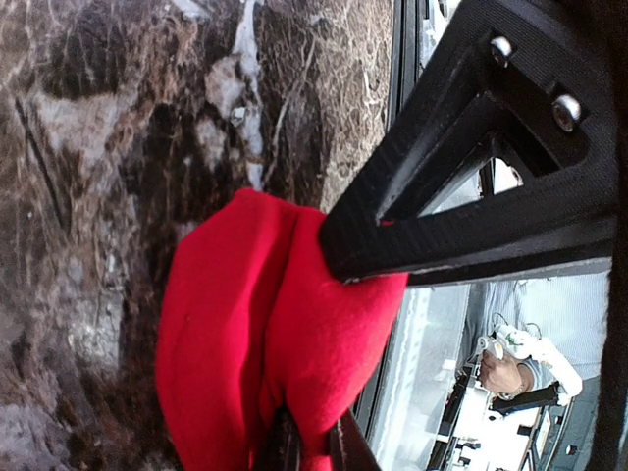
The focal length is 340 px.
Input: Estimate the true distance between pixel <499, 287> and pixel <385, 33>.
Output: About 89.0 centimetres, straight-line.
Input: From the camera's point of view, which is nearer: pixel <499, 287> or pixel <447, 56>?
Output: I'd say pixel <447, 56>.
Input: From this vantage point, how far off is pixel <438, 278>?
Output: Around 8.2 centimetres.
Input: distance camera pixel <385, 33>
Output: Approximately 14.9 centimetres.
